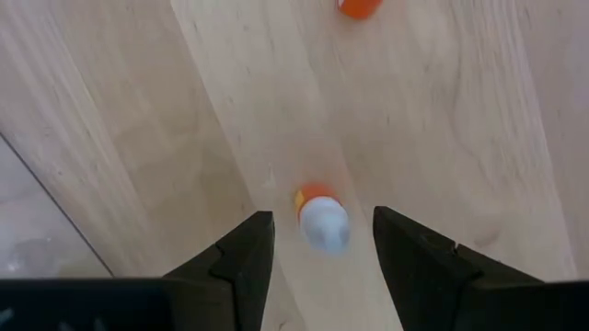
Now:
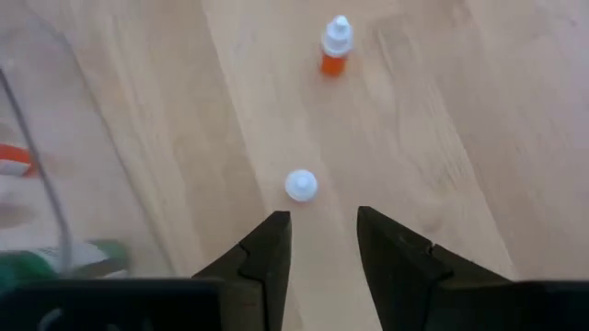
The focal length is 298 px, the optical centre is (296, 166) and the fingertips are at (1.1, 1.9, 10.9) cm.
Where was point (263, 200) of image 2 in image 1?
[252, 204]
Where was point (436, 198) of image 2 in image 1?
[497, 205]
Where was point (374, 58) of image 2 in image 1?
out of view
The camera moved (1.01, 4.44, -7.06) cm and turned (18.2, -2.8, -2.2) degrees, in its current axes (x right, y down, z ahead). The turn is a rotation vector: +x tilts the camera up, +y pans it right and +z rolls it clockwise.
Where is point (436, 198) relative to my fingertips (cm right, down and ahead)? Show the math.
Match in image 1: (497, 205)
Lens distortion: small
Corrected for the turn = (497, 205) rotated by (-18.2, 2.8, 2.2) degrees = (538, 322)
Shift in y = 322 - 198 = 124 px
Pixels from centre = 322 - 166 = 156 px
Depth = (focal length * move down - pixels from centre * move ahead) / shift = (298 * 4.44 - 156 * (-7.06)) / 124 = (1323.12 - (-1101.36)) / 124 = 2424.48 / 124 = 19.6 cm
Right of the camera = (x - centre x) * depth / focal length = (436 - 296) * 19.6 / 298 = 9.2 cm
Down from the camera = (y - centre y) * depth / focal length = (198 - 166) * 19.6 / 298 = 2.1 cm
Offset = (right, down, depth) - fingertips = (9.2, 2.1, 19.6) - (1.1, 1.9, 10.9) = (8.1, 0.2, 8.7) cm
Between the fingers? no
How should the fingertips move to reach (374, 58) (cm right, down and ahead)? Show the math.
Match in image 1: out of view, so can't triangulate
Depth ≈ 21.2 cm
Right of the camera = (x - centre x) * depth / focal length = (374 - 296) * 21.2 / 298 = 5.5 cm
Down from the camera = (y - centre y) * depth / focal length = (58 - 166) * 21.2 / 298 = -7.7 cm
Offset = (right, down, depth) - fingertips = (5.5, -7.7, 21.2) - (1.1, 1.9, 10.9) = (4.4, -9.6, 10.3) cm
Between the fingers? no
